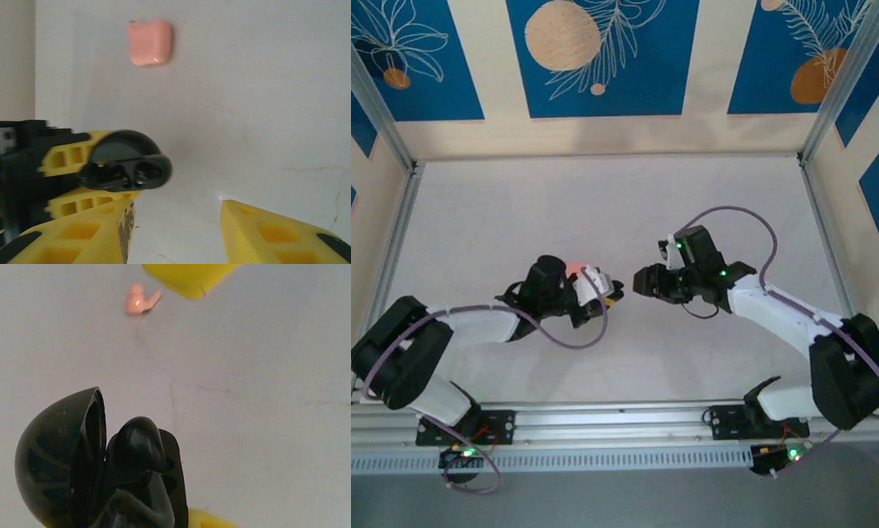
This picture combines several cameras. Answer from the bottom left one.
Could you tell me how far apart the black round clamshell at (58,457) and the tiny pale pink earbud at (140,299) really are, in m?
0.202
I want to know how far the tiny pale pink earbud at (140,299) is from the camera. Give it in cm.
24.7
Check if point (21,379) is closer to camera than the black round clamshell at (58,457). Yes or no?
No
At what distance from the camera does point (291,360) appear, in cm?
23.1
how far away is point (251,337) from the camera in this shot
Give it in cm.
24.2
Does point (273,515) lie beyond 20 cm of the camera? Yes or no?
No
